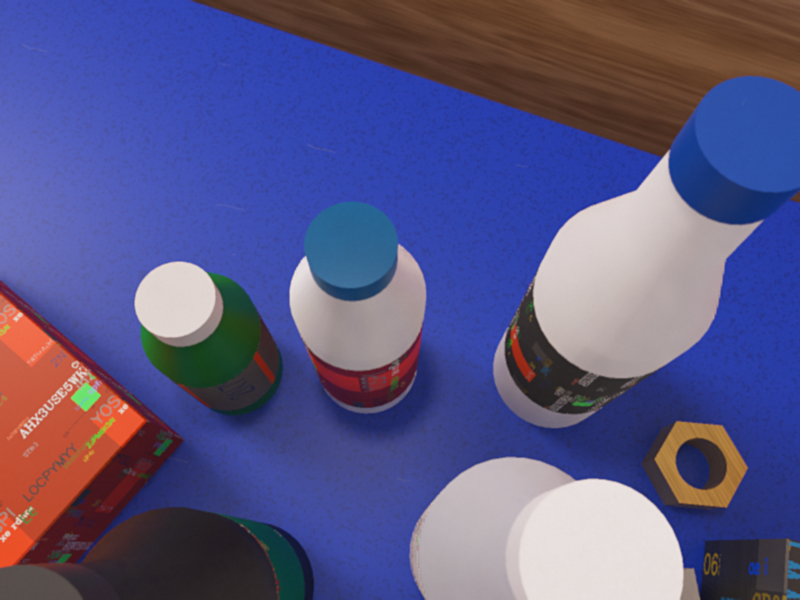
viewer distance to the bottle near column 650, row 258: 20 centimetres
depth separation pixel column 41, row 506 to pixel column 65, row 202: 11 centimetres
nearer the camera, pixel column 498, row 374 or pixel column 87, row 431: Pixel column 87, row 431
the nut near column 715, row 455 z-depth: 36 centimetres
